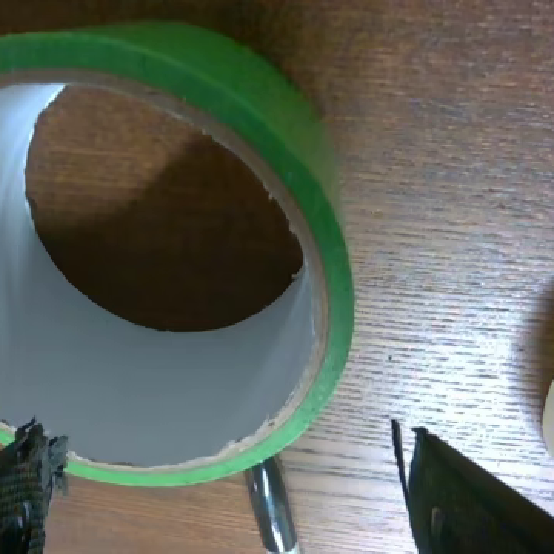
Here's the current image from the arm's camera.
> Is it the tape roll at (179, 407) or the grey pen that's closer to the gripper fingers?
tape roll
